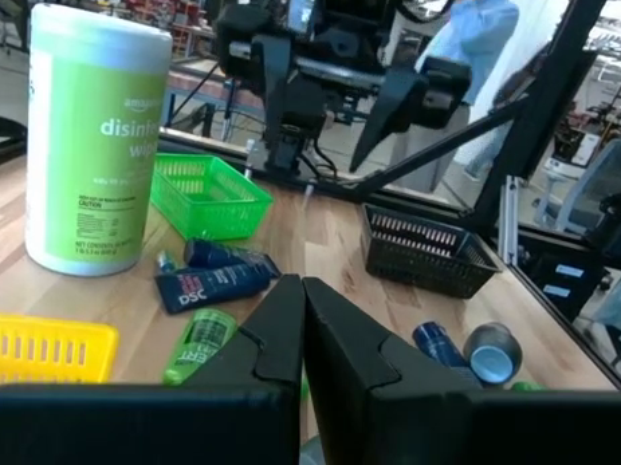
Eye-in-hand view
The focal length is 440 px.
[INFO] the green bottle at pixel [211, 328] alignment move from the tool axis: 1.9 in to the left, then 5.2 in down
[INFO] tool tip to the green basket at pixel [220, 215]: 15.6 in
